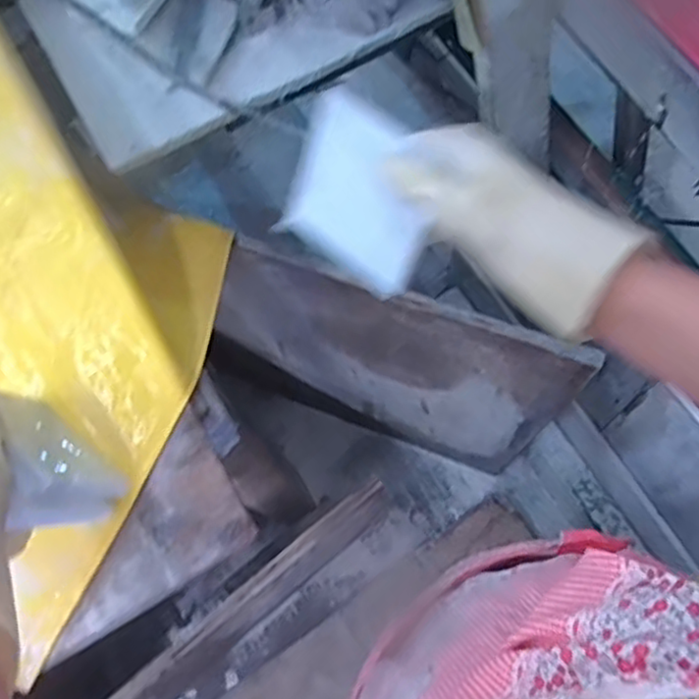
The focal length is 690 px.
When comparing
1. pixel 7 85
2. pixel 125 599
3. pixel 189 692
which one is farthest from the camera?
pixel 189 692

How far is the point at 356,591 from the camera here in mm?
1171

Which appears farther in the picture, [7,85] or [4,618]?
[7,85]

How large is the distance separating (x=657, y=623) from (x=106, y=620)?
0.364 metres

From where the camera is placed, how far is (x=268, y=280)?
0.789 meters

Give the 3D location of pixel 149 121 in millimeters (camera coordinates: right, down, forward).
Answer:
(-196, -224, 676)

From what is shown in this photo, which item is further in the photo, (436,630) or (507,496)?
(507,496)

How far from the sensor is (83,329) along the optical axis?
1.710 ft

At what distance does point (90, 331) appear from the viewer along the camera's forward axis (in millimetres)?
520

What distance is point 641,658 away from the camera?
21.3cm

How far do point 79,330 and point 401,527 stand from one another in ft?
2.718

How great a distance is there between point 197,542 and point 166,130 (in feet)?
1.340

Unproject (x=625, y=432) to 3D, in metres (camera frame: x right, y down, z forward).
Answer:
(0.361, 0.108, 0.898)

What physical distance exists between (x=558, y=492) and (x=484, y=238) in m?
0.814

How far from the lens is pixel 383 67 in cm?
144.9

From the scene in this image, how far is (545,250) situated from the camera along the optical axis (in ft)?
1.223

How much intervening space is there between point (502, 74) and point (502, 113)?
47mm

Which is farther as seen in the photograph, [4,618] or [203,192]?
[203,192]

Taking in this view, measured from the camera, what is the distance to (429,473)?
126.5 cm

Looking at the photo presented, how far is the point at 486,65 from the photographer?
71.5cm

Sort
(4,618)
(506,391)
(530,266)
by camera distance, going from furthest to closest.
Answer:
(506,391)
(530,266)
(4,618)

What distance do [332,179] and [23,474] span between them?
0.266 metres

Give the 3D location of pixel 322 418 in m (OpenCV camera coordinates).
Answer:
(-0.053, 0.136, 1.357)
